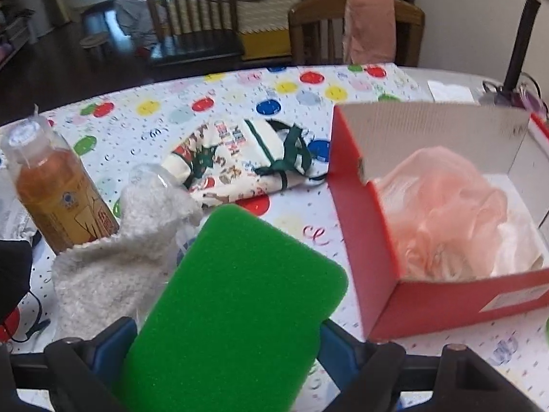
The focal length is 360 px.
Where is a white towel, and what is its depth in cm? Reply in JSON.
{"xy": [119, 258], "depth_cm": 29.3}
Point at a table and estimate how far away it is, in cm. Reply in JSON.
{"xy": [283, 210], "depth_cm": 38.7}
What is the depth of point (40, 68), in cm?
282.9
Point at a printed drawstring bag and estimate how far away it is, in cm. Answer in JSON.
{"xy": [235, 161], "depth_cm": 41.0}
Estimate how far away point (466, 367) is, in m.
0.080
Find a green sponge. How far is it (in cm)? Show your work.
Location: (245, 306)
Endpoints: (159, 298), (304, 381)
Span in the image = √((304 - 159)² + (381 - 298)²) = 167 px
Physical span ≈ 6.4 cm
Depth = focal length × physical span / span in the image = 360 × 6.4 / 167 = 13.8 cm
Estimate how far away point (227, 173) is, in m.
0.402
